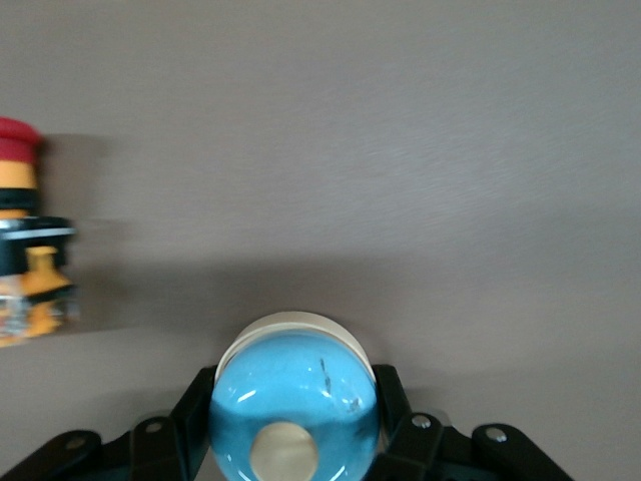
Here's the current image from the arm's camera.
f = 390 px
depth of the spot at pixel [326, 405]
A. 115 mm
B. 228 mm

A

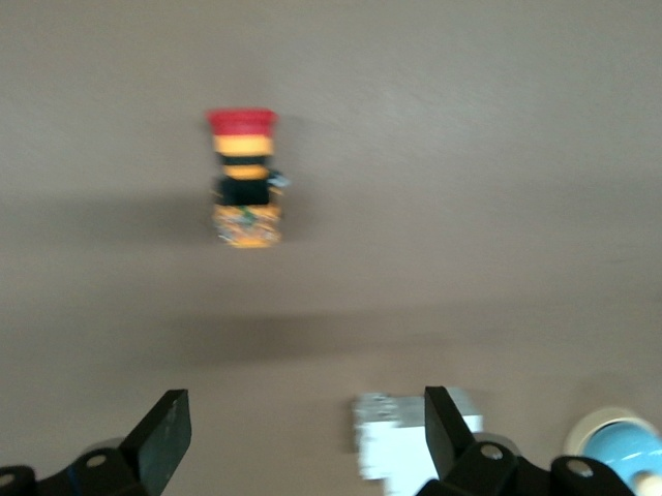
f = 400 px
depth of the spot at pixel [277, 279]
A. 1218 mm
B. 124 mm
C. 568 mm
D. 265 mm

D

